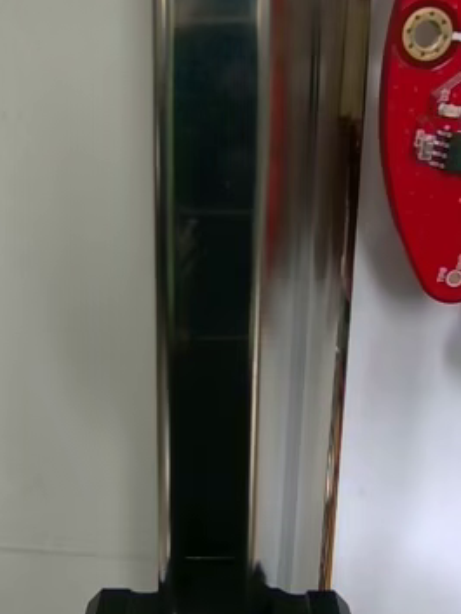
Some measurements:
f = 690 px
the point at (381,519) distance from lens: 12.5 cm
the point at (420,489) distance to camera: 12.2 cm
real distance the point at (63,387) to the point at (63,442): 1.2 cm
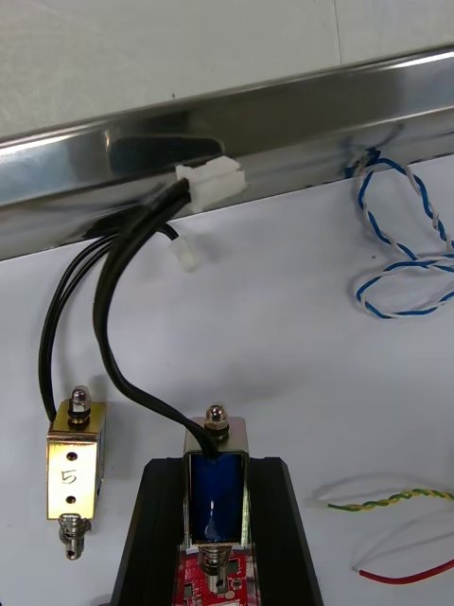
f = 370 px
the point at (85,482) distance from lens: 10.3 cm
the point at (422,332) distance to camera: 12.2 cm
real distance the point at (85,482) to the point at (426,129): 12.5 cm
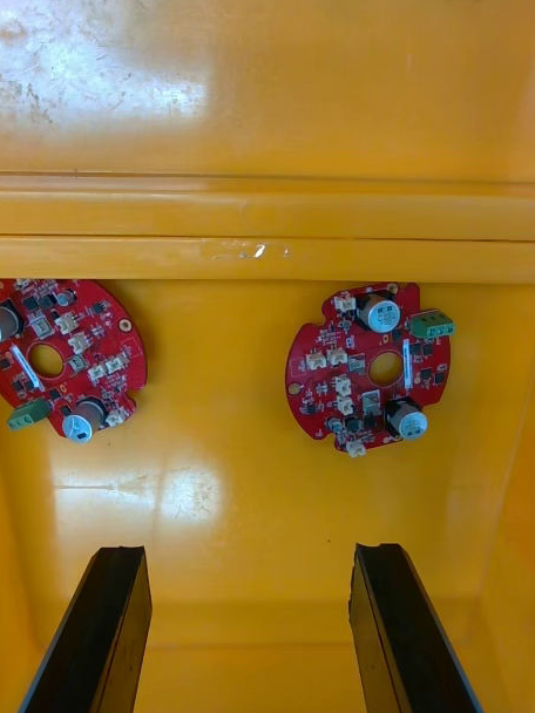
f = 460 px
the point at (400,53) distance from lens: 19.7 cm
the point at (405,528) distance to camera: 29.3 cm
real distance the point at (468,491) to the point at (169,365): 19.6 cm
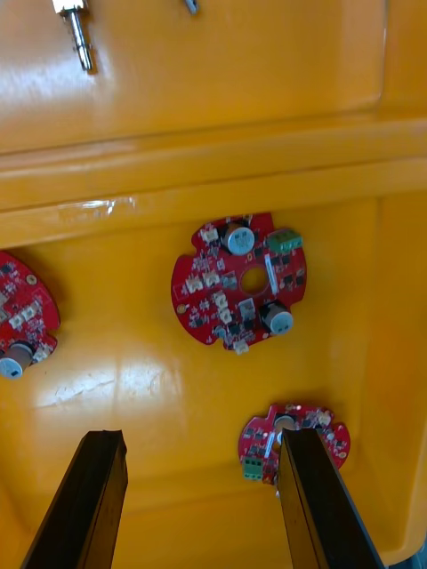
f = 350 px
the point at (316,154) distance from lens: 14.2 cm
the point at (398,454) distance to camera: 24.9 cm
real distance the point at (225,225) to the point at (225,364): 10.9 cm
